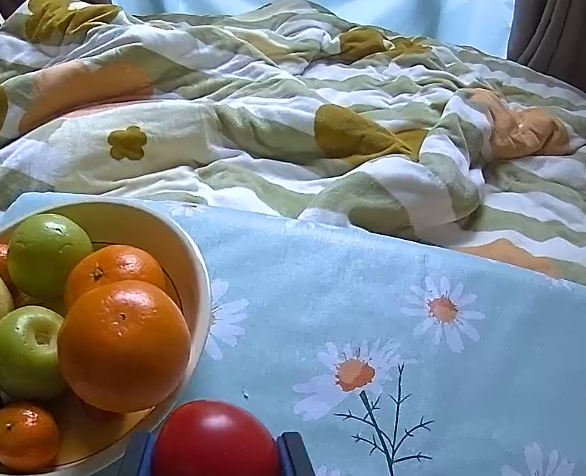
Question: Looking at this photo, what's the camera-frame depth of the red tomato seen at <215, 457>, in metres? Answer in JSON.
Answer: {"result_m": 0.094}

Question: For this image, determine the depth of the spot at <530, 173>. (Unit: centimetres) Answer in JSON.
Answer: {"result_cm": 70.7}

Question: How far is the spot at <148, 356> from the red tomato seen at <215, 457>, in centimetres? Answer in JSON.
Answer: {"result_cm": 7.9}

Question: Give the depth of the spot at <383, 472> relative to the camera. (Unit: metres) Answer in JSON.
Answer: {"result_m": 0.194}

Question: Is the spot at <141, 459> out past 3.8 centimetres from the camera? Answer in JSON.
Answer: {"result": true}

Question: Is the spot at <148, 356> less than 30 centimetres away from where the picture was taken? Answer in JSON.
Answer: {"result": true}

